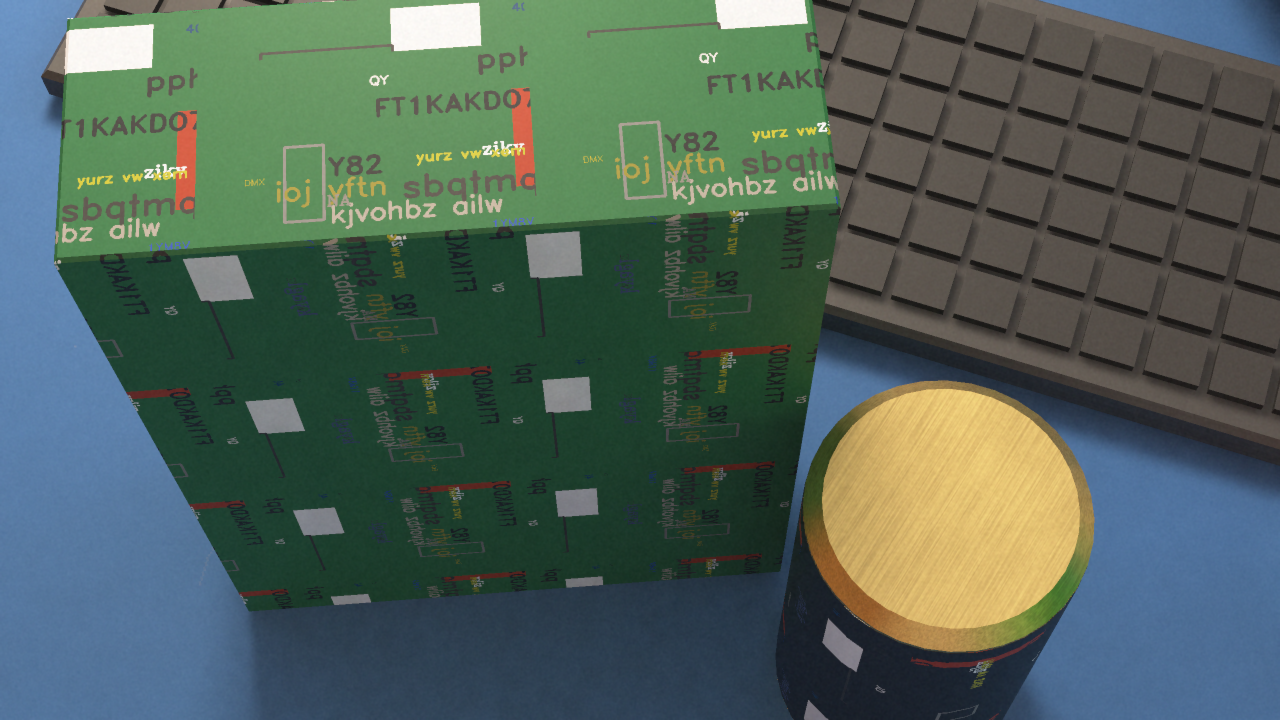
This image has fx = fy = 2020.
Give me the direct distance from the box at (x=459, y=281) to the can at (x=930, y=557). Measure in inches.
4.9 in
What's the length of the vector from pixel (x=258, y=68) to pixel (x=689, y=184), in inches?
Estimated: 3.5 in.
Depth of the can at (x=930, y=557) from the viewer, in inches?
Somewhere near 17.7 in.
i need the depth for pixel (x=845, y=208)
Measure in inches.
Estimated at 24.1 in.
